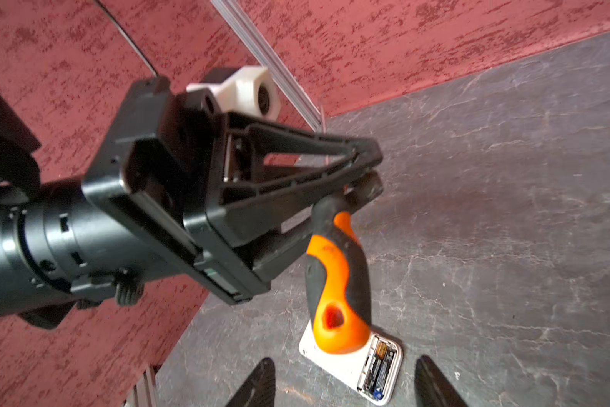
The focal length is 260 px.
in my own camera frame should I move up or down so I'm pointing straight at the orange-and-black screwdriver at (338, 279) Up.
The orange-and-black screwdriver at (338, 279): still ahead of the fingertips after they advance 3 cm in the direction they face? No.
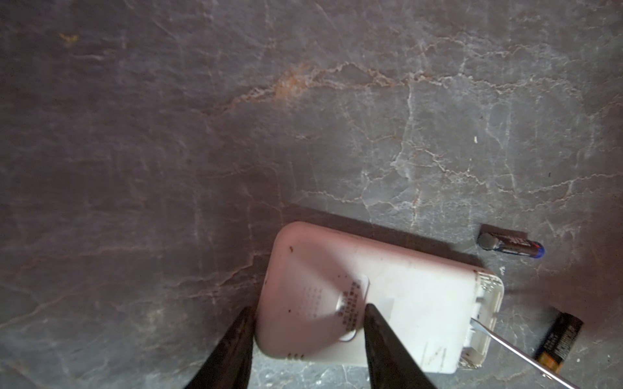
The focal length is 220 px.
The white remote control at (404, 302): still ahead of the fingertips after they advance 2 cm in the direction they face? No.
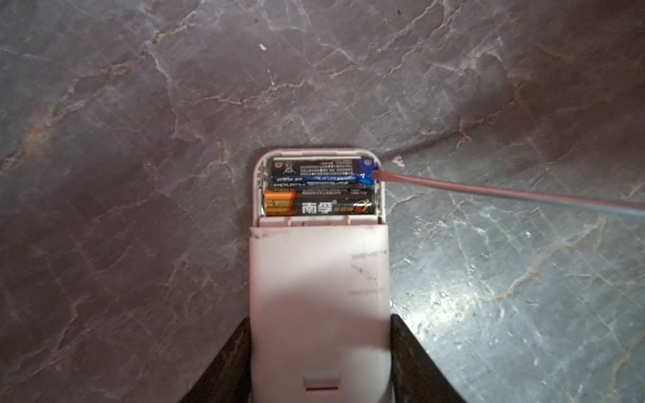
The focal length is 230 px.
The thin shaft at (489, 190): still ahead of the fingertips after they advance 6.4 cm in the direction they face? No.
